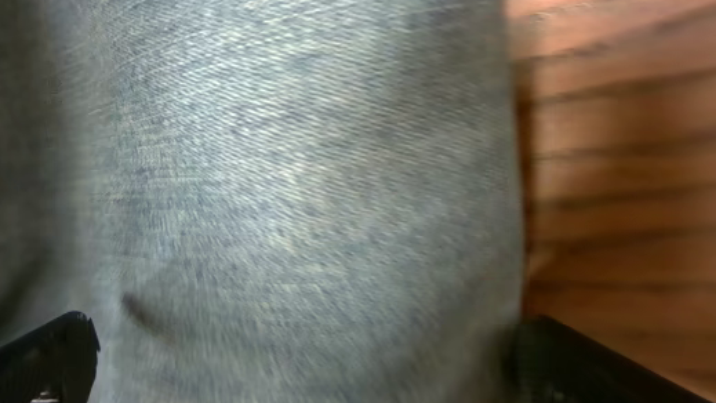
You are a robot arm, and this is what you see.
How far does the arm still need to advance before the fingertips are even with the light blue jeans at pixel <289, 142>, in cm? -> about 1.5 centimetres
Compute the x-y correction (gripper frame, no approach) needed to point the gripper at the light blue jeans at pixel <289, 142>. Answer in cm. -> 0.3 centimetres to the left, 3.8 centimetres up
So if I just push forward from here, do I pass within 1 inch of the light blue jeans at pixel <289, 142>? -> no
